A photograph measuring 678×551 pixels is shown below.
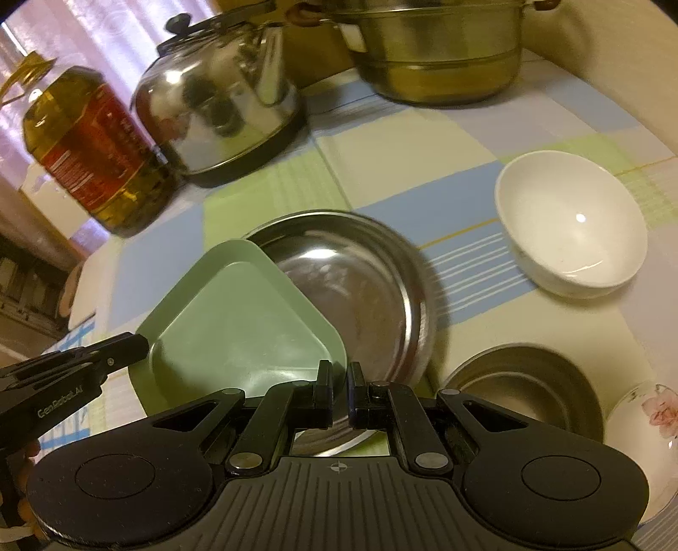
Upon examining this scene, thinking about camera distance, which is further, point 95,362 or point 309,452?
point 309,452

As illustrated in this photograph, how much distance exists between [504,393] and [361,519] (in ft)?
0.614

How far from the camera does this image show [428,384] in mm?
215

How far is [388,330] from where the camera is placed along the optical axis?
0.778 feet

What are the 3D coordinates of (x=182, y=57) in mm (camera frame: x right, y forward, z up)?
(-193, 281, 296)

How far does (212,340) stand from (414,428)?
15.5cm

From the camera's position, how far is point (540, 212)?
209 millimetres

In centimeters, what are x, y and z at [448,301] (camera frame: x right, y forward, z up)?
(8.9, 23.7, -0.7)

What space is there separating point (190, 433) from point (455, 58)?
40.9 centimetres

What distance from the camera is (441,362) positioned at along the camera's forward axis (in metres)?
0.219

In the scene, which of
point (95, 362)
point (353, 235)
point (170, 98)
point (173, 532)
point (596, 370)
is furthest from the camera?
point (170, 98)

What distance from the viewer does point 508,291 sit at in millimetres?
225

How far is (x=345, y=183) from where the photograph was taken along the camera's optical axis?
33.5 centimetres

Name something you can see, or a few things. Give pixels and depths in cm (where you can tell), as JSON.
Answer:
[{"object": "steel bowl", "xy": [526, 394], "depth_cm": 18.3}, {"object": "pale green square plate", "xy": [237, 322], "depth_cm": 18.9}, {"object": "round steel plate", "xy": [365, 288], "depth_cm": 26.0}, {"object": "flowered white bowl", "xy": [648, 420]}]

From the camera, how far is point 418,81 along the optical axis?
1.048 ft

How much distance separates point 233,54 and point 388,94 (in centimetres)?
21.4

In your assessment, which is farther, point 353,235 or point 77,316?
point 77,316

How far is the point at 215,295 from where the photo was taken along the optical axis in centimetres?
19.7
